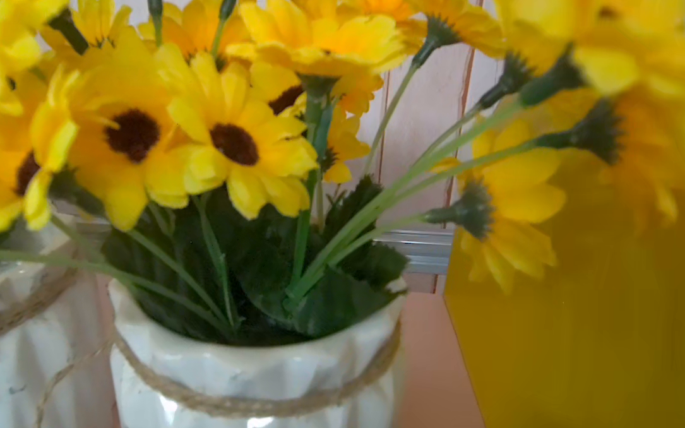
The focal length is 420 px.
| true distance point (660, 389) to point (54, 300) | 16.1cm |
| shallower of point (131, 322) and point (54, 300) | Point (131, 322) |
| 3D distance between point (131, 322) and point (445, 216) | 7.9cm |
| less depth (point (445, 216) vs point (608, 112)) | Point (608, 112) |
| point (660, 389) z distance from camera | 10.5cm |
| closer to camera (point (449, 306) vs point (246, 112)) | Point (246, 112) |
